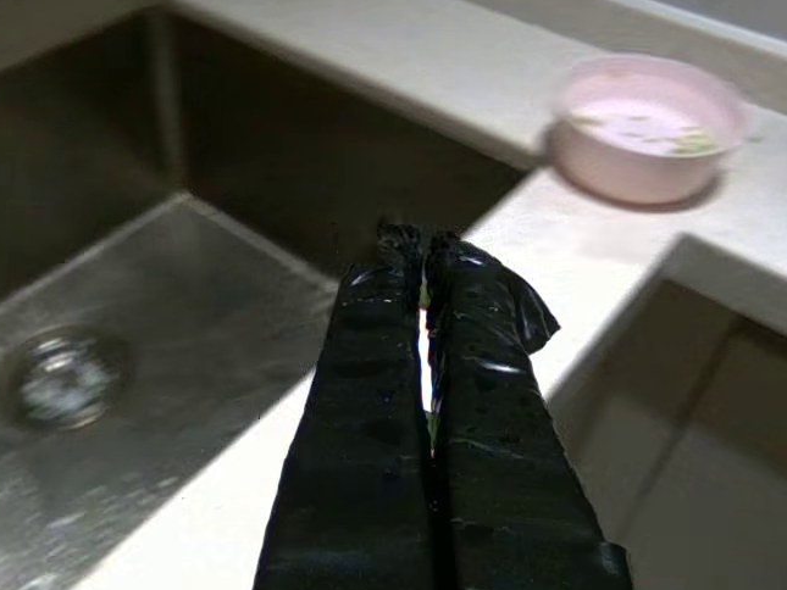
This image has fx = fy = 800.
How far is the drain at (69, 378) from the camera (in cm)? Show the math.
Actual span ≈ 10.0 cm
Edge pixels: (6, 378), (126, 378)
Apparent span = 126 - 6 = 120 px
Depth = focal length · actual span / apparent span = 800 · 10.0 / 120 = 66.7 cm
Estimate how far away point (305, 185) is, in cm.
71.0
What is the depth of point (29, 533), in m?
0.58
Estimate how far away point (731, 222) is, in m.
0.49
